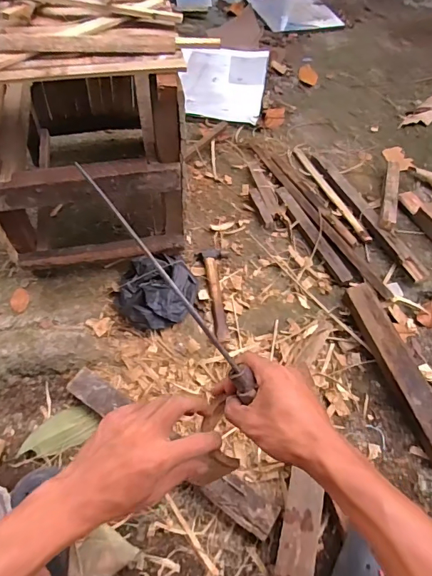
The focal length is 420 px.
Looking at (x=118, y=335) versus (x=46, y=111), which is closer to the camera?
(x=118, y=335)

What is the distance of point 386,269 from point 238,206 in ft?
1.351

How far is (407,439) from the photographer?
0.845 meters

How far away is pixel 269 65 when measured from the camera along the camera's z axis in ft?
4.839

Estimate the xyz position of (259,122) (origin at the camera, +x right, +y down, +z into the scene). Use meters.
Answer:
(0.136, -0.514, 1.311)

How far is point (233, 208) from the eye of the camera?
3.707 feet

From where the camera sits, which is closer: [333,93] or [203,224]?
[203,224]

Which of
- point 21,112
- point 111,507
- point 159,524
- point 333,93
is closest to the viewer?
point 111,507

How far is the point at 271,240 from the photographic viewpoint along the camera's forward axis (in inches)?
42.10

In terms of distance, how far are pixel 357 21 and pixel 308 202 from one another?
106.2cm

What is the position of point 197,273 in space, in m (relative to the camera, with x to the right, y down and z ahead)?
(-0.043, -0.035, 1.002)

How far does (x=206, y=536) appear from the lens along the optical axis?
2.470ft

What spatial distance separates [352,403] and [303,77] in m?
1.157

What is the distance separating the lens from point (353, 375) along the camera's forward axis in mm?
918

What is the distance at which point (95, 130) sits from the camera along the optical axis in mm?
1263

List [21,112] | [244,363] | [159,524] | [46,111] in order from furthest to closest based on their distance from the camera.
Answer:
[46,111], [21,112], [159,524], [244,363]

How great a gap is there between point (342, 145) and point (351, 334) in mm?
641

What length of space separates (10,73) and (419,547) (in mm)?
746

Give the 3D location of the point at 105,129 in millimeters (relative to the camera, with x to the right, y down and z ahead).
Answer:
(-329, -474, 1262)

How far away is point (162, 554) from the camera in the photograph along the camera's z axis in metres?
0.735

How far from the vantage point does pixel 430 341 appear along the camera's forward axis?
97.1 cm

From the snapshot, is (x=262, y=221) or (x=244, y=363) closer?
(x=244, y=363)

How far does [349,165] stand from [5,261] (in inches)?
38.31
